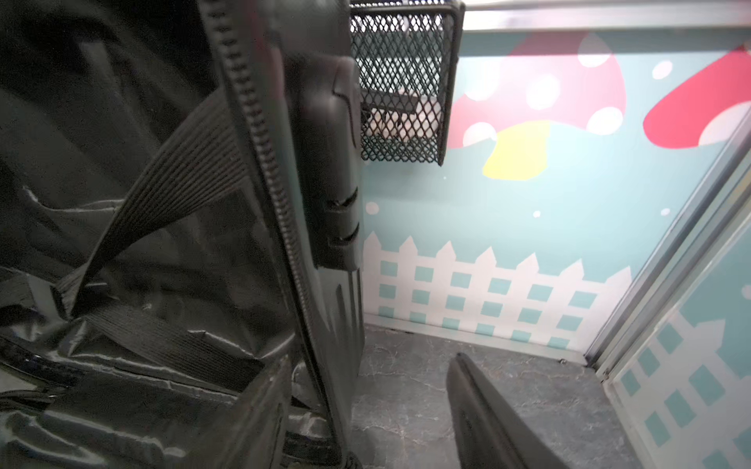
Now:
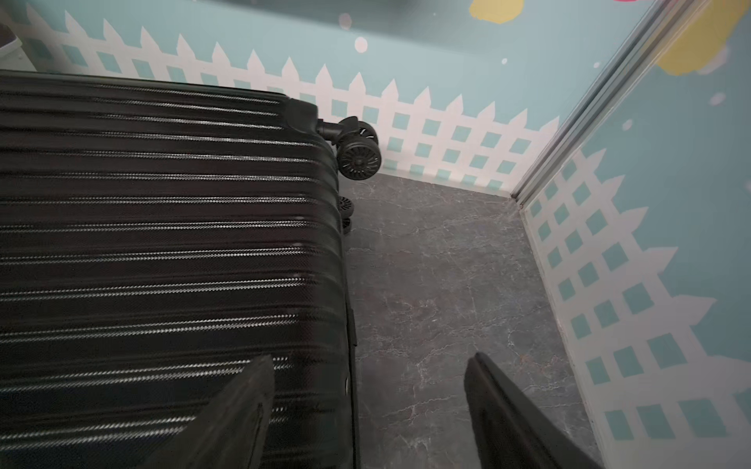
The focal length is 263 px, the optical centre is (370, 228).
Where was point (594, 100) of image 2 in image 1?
[680, 251]
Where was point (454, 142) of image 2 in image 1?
[492, 294]
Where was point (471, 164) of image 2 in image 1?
[519, 319]
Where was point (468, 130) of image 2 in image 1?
[508, 283]
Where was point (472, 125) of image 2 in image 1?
[511, 277]
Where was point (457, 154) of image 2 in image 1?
[499, 307]
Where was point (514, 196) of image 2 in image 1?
[591, 360]
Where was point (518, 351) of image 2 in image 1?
out of view
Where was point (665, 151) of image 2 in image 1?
out of view
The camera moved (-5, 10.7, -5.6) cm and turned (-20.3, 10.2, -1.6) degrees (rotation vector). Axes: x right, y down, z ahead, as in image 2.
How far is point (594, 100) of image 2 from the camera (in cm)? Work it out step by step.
In image 1: (680, 251)
Lens distortion: small, but non-square pixels can throw off triangulation
Estimated depth ≈ 42.8 cm
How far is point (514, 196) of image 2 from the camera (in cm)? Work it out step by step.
In image 1: (591, 360)
Lens distortion: small, but non-square pixels can throw off triangulation
Estimated depth ≈ 60.4 cm
